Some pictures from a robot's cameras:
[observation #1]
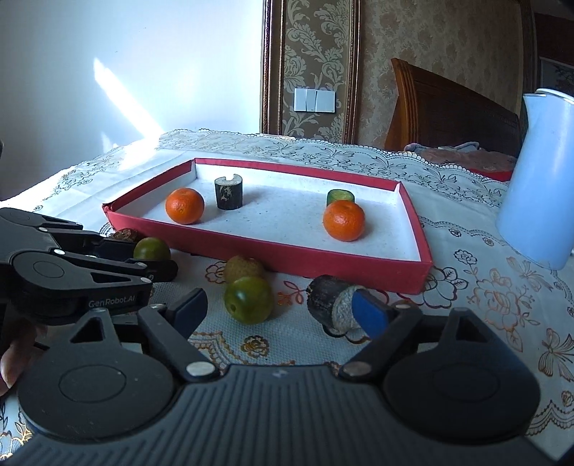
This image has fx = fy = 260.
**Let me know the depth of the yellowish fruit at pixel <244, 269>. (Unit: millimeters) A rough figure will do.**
194

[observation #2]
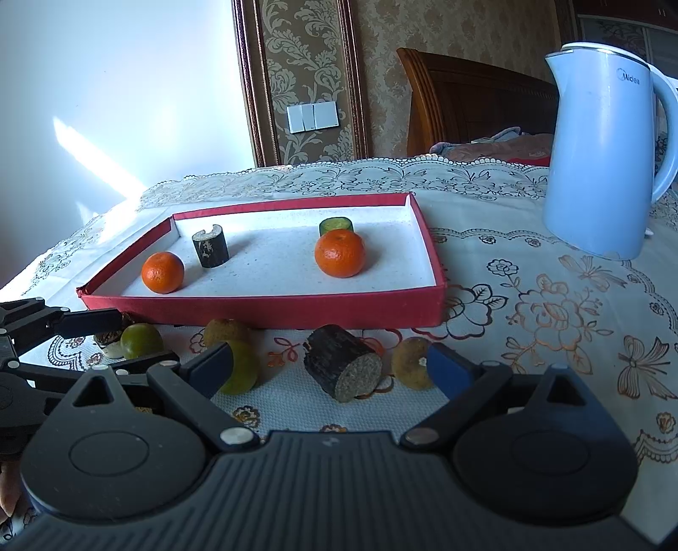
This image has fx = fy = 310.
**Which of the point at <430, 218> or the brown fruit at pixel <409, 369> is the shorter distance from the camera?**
brown fruit at pixel <409, 369>

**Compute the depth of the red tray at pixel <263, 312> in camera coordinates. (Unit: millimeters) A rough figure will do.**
208

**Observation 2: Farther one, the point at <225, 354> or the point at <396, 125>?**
point at <396, 125>

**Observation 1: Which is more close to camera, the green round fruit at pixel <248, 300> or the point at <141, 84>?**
green round fruit at pixel <248, 300>

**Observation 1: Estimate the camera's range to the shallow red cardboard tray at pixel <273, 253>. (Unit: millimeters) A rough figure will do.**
208

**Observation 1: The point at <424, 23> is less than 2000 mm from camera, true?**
yes

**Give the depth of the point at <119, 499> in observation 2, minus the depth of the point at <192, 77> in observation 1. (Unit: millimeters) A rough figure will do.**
-773

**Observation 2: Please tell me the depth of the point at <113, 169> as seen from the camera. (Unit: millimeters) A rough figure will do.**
773

